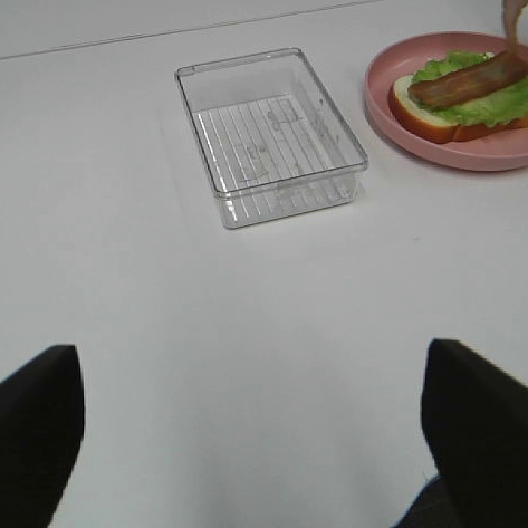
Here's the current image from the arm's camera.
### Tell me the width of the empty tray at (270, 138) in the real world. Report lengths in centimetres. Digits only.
13.4

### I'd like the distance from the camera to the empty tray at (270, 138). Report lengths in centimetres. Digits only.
55.4

